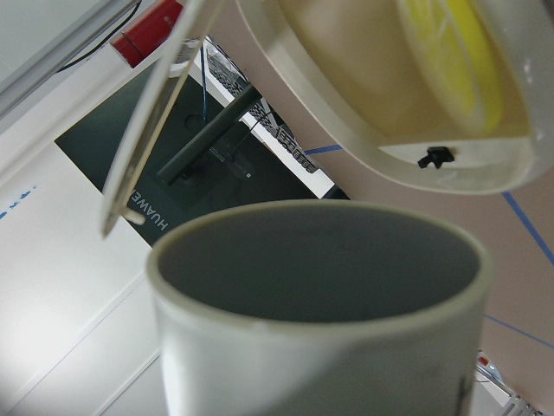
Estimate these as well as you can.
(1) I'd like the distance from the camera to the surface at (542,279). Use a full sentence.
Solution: Relative to the camera, the surface at (542,279) sits at a depth of 452 millimetres.
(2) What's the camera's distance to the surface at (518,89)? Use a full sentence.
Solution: The surface at (518,89) lies at roughly 123 millimetres from the camera.
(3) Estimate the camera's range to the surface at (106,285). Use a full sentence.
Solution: The distance between the camera and the surface at (106,285) comes out to 2495 millimetres.
